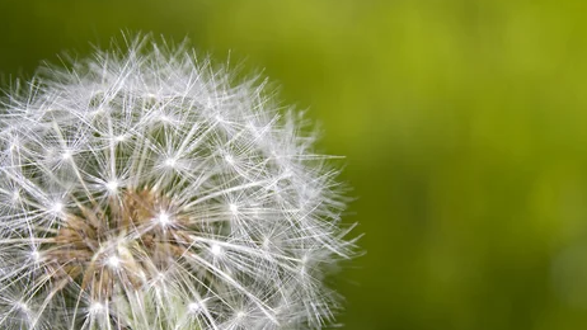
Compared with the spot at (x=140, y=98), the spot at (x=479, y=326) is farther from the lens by 0.031 m.
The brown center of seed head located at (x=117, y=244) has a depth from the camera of 0.100 m.
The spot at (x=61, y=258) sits 0.102 m from the camera.
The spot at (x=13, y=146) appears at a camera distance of 0.106 m.
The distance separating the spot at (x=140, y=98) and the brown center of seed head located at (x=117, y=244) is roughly 0.017 m.
